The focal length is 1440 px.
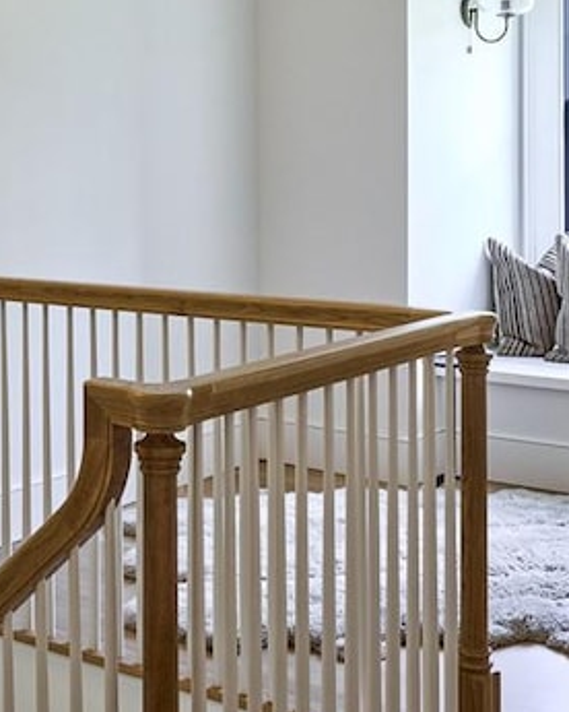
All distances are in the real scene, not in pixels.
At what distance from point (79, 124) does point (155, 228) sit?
550 millimetres

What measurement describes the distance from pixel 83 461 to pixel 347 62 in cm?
355

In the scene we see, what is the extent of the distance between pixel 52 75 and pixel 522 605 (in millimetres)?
2226

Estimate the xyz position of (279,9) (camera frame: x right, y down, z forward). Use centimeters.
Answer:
(-2, -134, 561)

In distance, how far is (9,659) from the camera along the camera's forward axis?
2260mm

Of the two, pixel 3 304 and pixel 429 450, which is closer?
pixel 429 450

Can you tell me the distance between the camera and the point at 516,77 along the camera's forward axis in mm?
6281

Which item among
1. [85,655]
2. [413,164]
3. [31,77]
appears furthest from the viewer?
[413,164]

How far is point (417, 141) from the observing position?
5.43 metres

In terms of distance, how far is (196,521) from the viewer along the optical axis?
89.5 inches

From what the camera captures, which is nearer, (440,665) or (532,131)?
(440,665)

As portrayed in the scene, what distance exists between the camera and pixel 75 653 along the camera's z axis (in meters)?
2.18

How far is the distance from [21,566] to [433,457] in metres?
0.99

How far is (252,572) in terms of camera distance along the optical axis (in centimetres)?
234

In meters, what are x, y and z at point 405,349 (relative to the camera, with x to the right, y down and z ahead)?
(0.22, -0.01, 2.71)

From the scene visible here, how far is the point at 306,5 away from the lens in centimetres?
553

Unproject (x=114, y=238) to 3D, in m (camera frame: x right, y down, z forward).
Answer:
(-0.59, -0.41, 4.98)

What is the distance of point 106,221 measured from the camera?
4.94 m

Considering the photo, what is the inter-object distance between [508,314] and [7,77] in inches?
96.5

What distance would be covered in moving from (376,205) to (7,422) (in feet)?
7.11

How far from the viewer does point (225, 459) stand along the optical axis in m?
2.26

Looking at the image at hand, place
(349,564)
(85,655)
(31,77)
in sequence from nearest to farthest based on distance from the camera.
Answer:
(349,564), (85,655), (31,77)

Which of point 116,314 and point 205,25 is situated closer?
point 116,314
